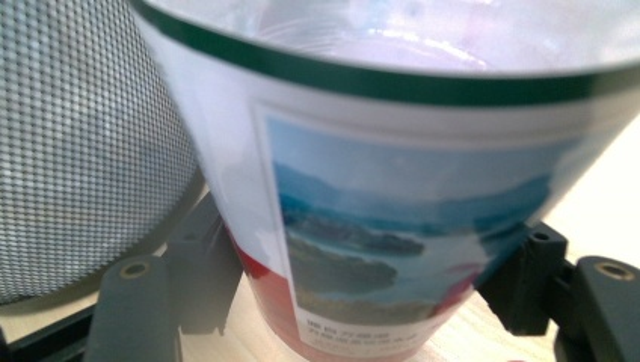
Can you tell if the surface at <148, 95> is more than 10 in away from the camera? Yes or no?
No.
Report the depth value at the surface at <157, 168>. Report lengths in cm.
19.6 cm.
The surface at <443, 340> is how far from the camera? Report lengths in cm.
15.2 cm.
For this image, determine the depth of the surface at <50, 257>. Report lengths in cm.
17.1 cm.
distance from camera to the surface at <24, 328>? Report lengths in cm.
18.1 cm.
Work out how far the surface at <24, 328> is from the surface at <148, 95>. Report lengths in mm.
146 mm.
